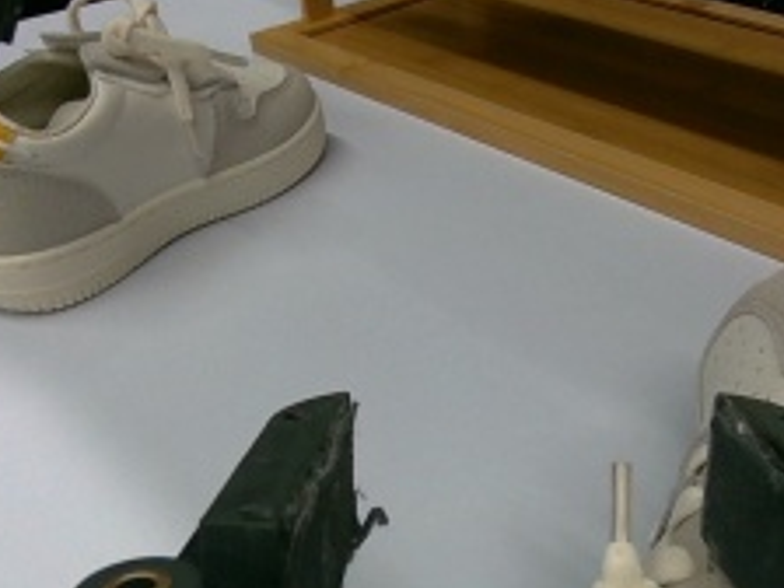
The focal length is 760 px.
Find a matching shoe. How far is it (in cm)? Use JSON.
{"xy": [138, 131], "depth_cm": 25.5}
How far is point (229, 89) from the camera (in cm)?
27.5
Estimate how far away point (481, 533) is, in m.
0.191
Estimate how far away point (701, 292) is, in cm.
26.3
